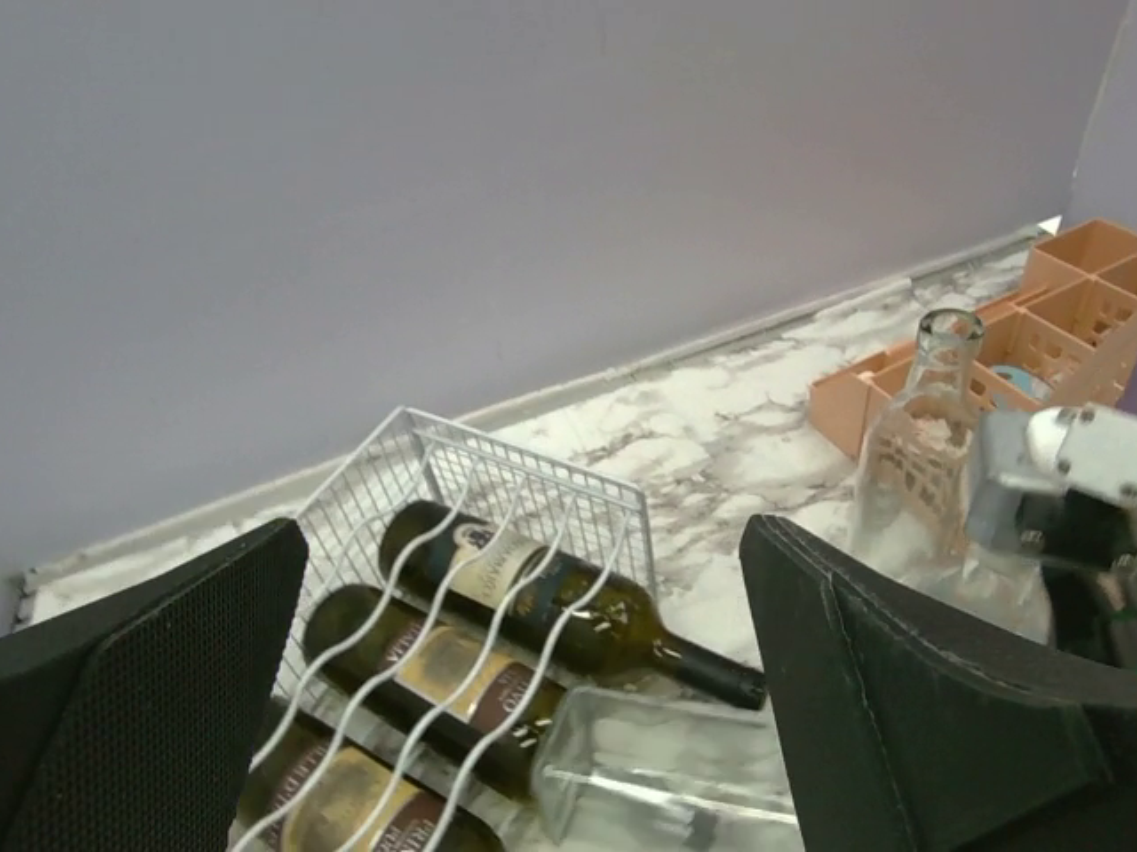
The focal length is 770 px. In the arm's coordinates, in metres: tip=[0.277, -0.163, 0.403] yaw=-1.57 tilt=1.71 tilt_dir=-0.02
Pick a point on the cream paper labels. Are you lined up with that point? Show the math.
Cream paper labels: pixel (484, 554)
Going straight down, the gripper lands: below the image
Gap right in the image ≈ -0.082 m
Gap up in the image ≈ 0.249 m
Image right, in the arm's axes = (cos(yaw), sin(yaw)) = (cos(-1.57), sin(-1.57)) = (0.001, -1.000)
Image up, in the arm's axes = (-sin(yaw), cos(yaw)) = (1.000, 0.001)
Move = gap right × image right + gap up × image up = -0.082 × (0.001, -1.000) + 0.249 × (1.000, 0.001) = (0.249, 0.082) m
New position = tip + move = (0.277, -0.163) + (0.249, 0.082) = (0.526, -0.081) m
Distance to move = √(0.249² + 0.082²) = 0.262 m
Lined up (within 0.02 m)? 0.262 ≥ 0.02, so no
